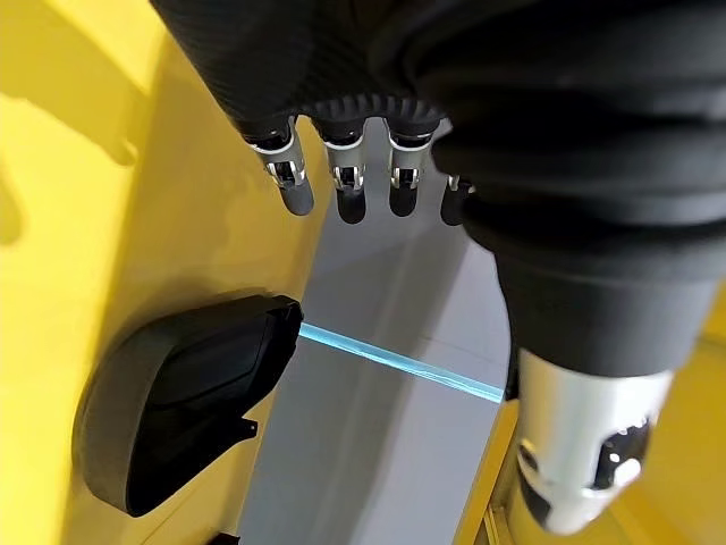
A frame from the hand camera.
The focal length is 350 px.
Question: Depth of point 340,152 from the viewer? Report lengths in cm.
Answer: 15.9 cm

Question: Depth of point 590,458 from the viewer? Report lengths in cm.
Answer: 6.3 cm

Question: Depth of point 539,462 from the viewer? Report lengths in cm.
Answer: 7.0 cm

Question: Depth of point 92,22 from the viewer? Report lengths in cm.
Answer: 15.4 cm

